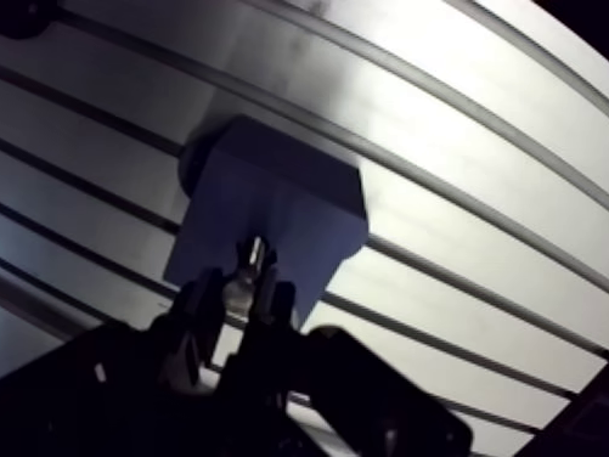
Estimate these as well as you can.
Checking: how far is the spot at (546, 158) from my camera right now? Reply in plain English.
Around 259 mm.

What is the range offset of the spot at (16, 61) behind the spot at (319, 218)? Reply in plain English.
About 42 mm further away.

How far away from the viewer does the spot at (351, 190) sit? Reply in plain English.
It's about 227 mm away.

What's the spatial distance between the spot at (140, 248) and the spot at (16, 61)? Reply in plain English.
They're about 154 mm apart.

